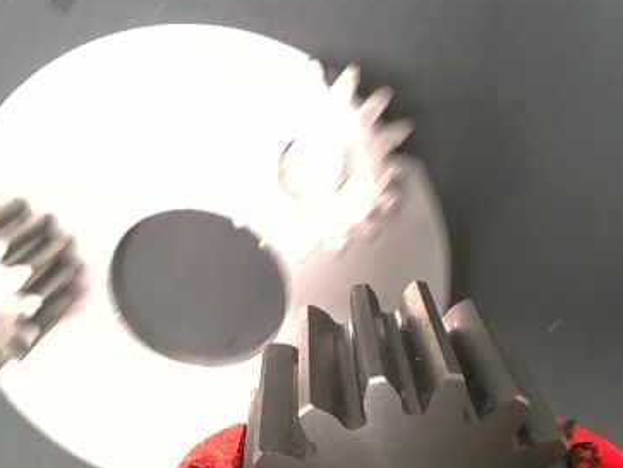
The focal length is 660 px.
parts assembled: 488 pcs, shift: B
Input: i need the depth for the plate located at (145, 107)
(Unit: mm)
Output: 168 mm.
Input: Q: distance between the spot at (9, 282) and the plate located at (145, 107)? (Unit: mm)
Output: 53 mm.
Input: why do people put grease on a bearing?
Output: Grease cuts friction and wear between the moving parts and helps keep out dirt and moisture.
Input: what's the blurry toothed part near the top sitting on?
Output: It's sitting on a large, bright white disc.
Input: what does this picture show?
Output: It shows a close-up metal gear between red pieces, with a white disc holding other gears behind it on a grey surface.
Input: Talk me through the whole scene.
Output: A metal gear is up close at the bottom, with red pieces on either side of it. Behind it is a bright round disc with a large hole, carrying two more toothed parts that look blurry. The disc rests on a plain dark grey surface.
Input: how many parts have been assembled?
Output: 488 pcs have been assembled.
